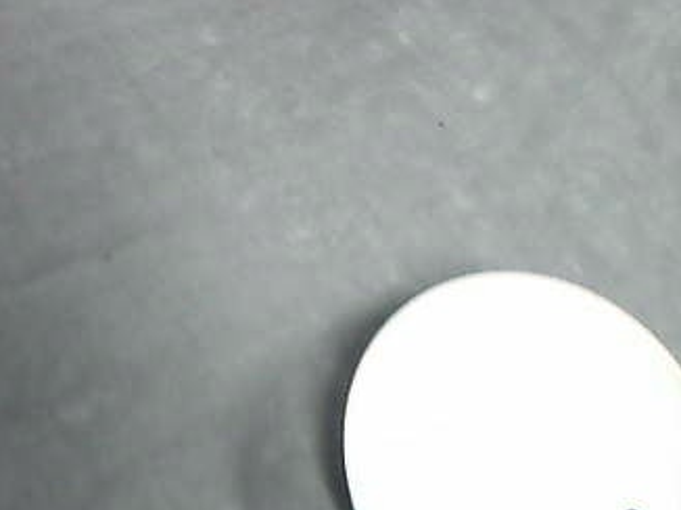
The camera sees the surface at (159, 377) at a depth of 48.5 centimeters.
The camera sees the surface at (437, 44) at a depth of 64.0 centimeters.
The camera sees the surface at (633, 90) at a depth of 64.4 centimeters.
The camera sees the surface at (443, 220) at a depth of 56.4 centimeters.
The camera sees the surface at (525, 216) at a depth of 57.5 centimeters.
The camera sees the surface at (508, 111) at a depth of 61.8 centimeters.
